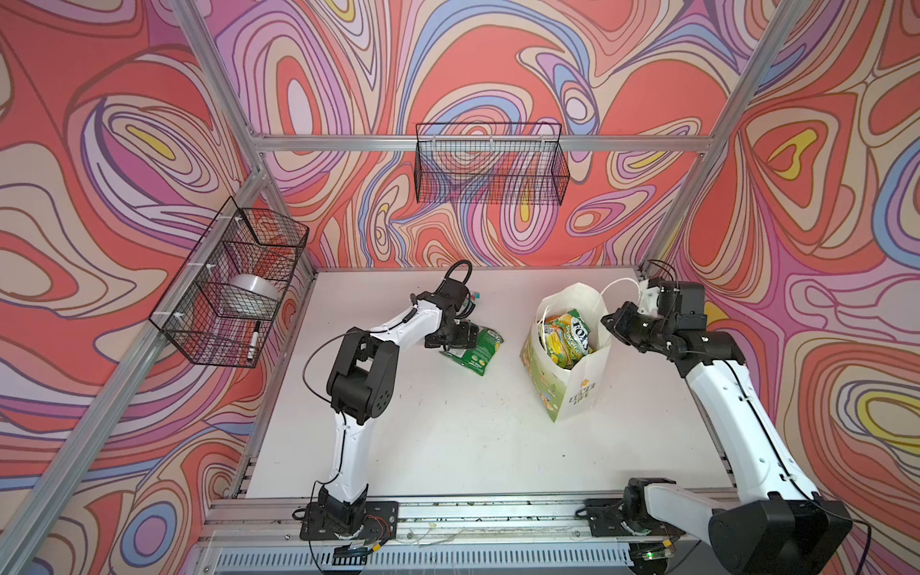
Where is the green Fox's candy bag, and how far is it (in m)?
(477, 358), 0.973 m
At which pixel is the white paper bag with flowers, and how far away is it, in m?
(564, 393), 0.765 m
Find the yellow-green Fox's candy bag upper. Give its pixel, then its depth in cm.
(565, 336), 82.9 cm
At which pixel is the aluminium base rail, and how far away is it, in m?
(437, 535), 0.737 m
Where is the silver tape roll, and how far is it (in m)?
(256, 286), 0.748 m
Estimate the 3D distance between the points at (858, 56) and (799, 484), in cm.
71.8
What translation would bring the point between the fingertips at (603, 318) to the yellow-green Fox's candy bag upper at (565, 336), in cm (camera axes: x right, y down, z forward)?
-7.5, 4.4, 3.9
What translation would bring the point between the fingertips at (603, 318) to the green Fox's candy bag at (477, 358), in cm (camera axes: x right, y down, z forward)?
-27.7, 11.8, 18.3
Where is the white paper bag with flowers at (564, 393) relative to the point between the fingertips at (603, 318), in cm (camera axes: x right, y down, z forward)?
-9.6, 16.0, -2.5
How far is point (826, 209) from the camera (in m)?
0.652
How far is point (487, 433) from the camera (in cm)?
87.1
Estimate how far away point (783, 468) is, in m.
0.408
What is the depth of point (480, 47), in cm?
79.1
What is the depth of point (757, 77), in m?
0.796
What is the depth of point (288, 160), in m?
0.966
